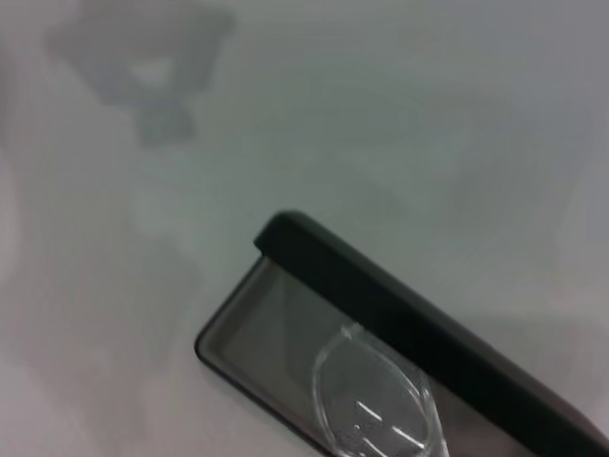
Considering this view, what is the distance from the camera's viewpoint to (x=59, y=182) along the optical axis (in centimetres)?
28.2

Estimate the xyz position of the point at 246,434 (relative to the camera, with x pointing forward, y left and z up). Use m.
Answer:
(0.259, 0.025, -0.090)

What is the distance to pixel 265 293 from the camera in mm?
279

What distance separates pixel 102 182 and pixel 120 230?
2.6 cm

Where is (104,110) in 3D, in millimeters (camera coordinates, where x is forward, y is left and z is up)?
(297, 100, 59)

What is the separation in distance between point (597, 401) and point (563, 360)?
25 mm

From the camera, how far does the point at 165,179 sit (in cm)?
29.1

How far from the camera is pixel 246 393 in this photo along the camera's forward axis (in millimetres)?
264

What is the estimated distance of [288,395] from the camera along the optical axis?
0.874ft

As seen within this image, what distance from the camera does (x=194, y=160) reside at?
297 mm

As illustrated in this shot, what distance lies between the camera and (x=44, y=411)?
247 millimetres

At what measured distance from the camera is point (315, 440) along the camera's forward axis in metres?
0.26

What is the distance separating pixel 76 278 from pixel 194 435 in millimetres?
87

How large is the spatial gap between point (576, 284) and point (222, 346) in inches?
7.25

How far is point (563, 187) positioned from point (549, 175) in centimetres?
1.0

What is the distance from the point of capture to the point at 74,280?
0.27 metres

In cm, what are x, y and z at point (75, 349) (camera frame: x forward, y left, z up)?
(25.7, 9.9, -5.2)

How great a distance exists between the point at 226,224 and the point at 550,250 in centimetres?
17.0
